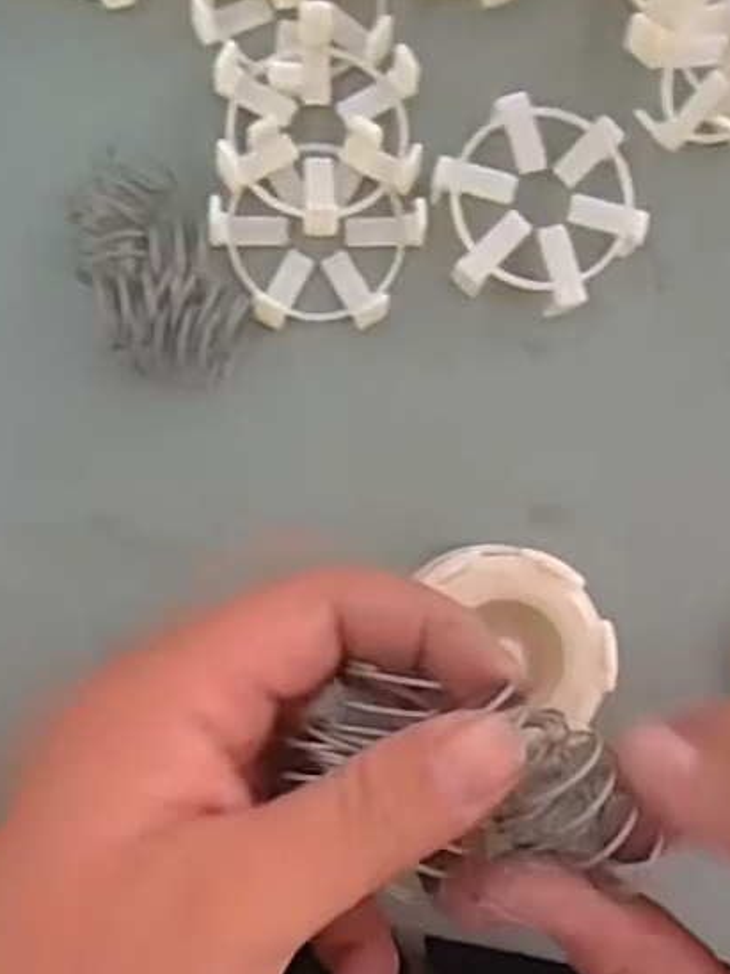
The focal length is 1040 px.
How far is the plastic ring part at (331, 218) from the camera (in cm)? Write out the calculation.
Endpoints: (208, 229), (426, 229)
Real size ≈ 6.2 cm
Size in the image = 426 - 208 = 218 px
Depth = focal length · real size / size in the image = 1040 · 6.2 / 218 = 29.6 cm
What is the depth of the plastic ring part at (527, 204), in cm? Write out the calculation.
Endpoints: (545, 105), (545, 315)
Real size ≈ 6.0 cm
Size in the image = 315 - 105 = 210 px
Depth = focal length · real size / size in the image = 1040 · 6.0 / 210 = 29.7 cm
